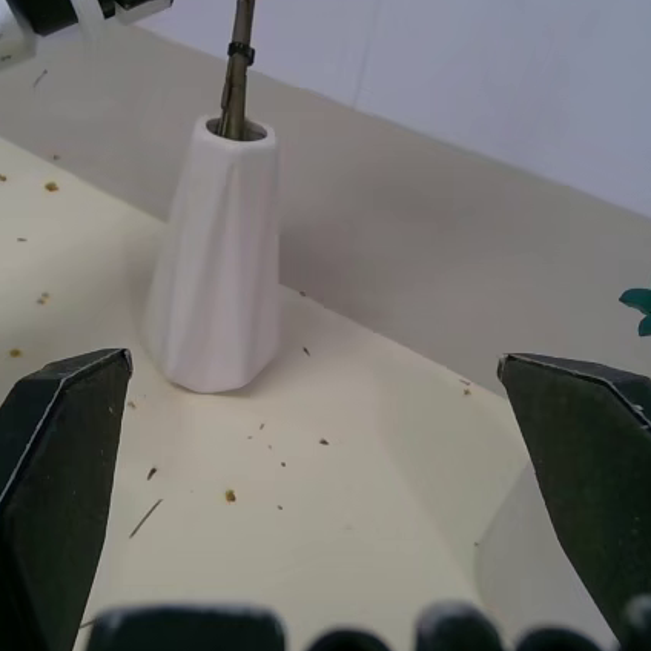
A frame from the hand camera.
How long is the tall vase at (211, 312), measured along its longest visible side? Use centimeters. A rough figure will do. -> 15 centimeters.
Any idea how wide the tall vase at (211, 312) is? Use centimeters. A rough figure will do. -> 6 centimeters.
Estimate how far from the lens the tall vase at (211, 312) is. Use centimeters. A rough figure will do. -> 32 centimeters.
